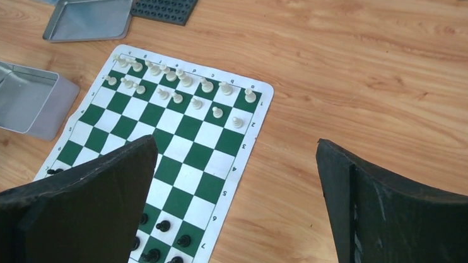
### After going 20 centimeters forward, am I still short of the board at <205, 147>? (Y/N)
N

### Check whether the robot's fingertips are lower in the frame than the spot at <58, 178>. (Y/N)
N.

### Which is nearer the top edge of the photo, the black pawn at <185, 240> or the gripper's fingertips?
The gripper's fingertips are nearer the top of the photo than the black pawn at <185, 240>.

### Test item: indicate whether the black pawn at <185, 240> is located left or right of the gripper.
Left, judging by the image.

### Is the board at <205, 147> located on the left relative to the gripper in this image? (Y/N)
Y

